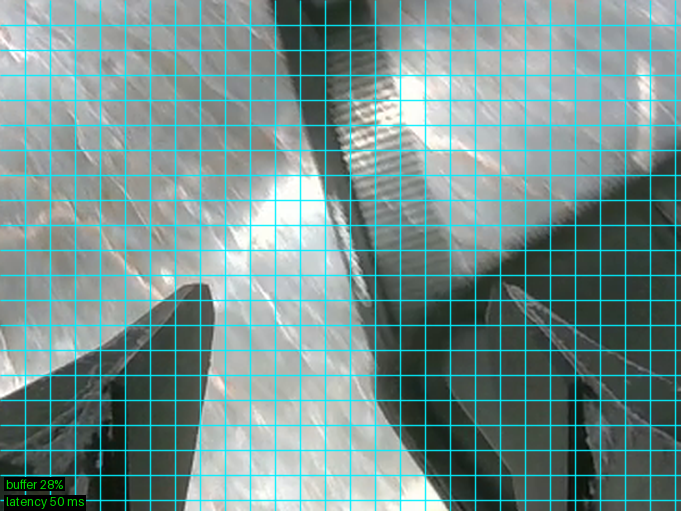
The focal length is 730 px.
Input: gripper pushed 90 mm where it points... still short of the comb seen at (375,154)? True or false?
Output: False.
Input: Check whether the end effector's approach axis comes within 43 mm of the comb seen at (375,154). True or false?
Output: True.
